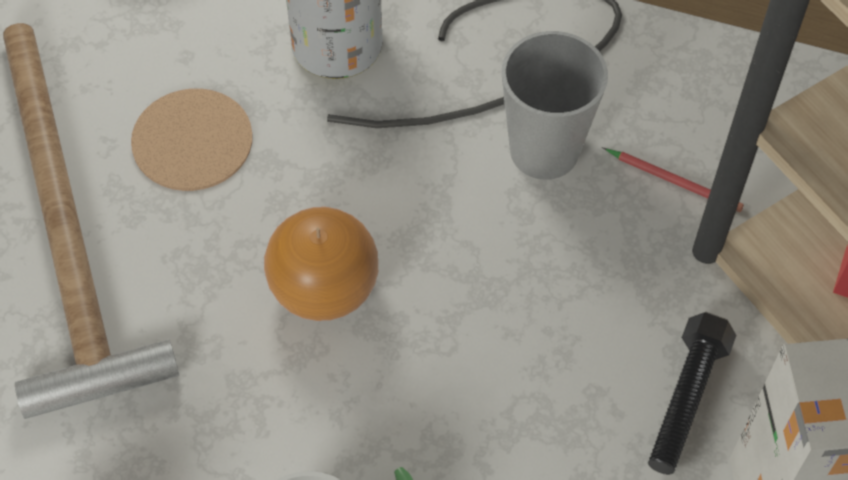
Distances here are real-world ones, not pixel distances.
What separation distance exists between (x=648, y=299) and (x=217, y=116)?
36.4 cm

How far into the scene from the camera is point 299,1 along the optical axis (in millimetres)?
1133

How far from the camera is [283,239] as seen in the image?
1.050 m

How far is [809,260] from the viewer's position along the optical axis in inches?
43.72

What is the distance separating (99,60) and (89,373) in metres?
0.294

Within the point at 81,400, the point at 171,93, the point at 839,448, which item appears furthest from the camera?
the point at 171,93

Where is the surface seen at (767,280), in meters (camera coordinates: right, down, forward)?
(0.251, 0.030, 1.102)

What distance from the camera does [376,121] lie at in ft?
3.866

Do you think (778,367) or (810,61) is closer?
(778,367)

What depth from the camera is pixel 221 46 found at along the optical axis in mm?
1223

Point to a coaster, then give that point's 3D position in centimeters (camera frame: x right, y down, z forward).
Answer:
(191,139), at (-18.1, -7.8, 117.1)

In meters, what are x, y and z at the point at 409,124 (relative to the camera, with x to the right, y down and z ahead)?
(-0.011, -0.090, 1.180)

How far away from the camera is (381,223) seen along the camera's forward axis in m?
1.138

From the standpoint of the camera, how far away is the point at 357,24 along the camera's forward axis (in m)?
1.152

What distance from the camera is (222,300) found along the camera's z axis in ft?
3.621

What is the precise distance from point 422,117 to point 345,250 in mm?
181

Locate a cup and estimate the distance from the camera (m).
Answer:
(551, 87), 1.150 m

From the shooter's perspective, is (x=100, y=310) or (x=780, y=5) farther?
(x=100, y=310)

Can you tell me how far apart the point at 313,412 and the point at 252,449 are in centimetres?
5.0
